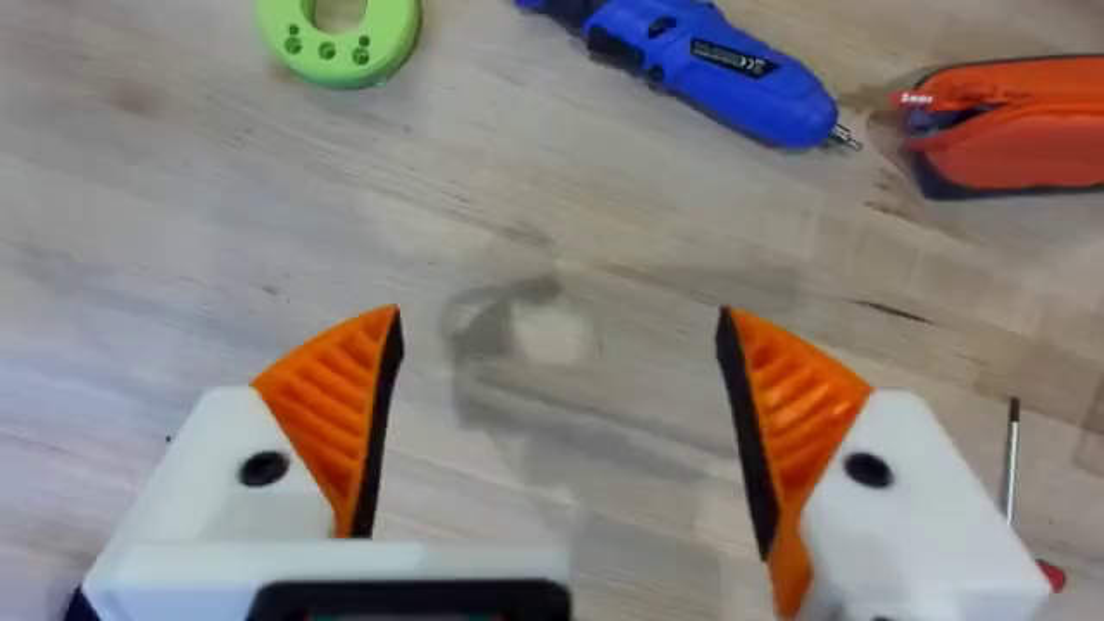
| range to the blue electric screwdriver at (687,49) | 348 mm |
